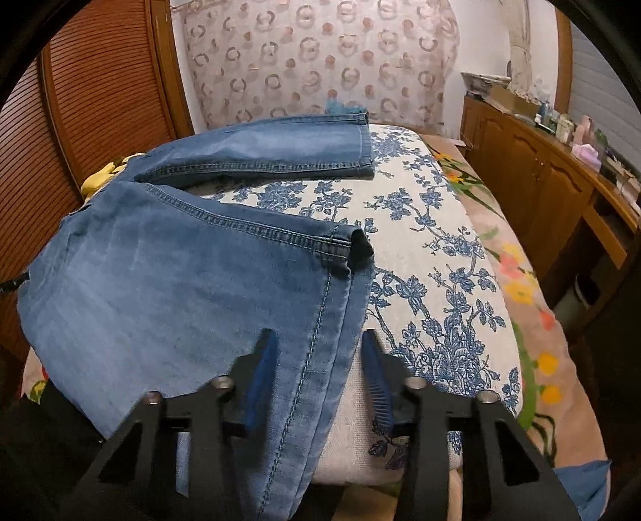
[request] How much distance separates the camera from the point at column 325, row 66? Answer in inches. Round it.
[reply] 56 in.
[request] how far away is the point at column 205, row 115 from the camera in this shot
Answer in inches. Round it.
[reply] 70 in.
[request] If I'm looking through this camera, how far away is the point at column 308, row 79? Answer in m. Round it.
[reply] 1.52 m.
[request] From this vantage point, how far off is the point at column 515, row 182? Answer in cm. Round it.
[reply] 99 cm.
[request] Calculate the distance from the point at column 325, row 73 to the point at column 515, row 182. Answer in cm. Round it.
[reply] 154 cm.
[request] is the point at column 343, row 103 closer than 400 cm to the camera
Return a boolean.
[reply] True
